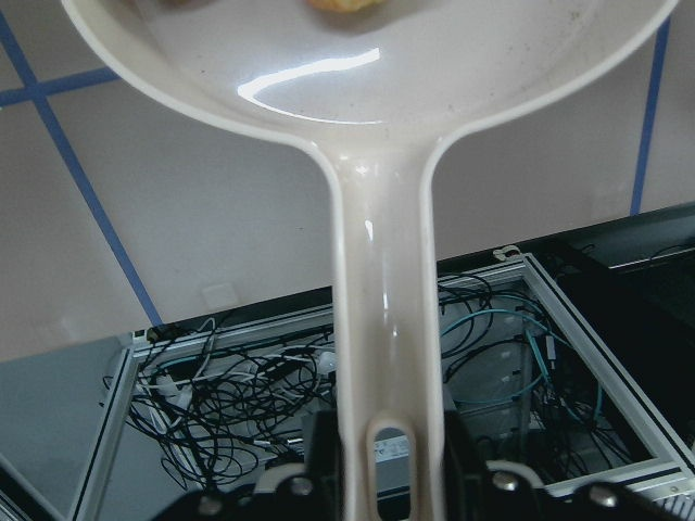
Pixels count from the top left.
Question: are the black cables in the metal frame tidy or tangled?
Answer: tangled in a loose pile

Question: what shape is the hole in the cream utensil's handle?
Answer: It's an elongated slot with a rounded end.

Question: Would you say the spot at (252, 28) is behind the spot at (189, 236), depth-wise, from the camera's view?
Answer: No.

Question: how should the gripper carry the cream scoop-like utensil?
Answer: Hold it firmly by the handle and keep it level so the piece in it doesn't slide out.

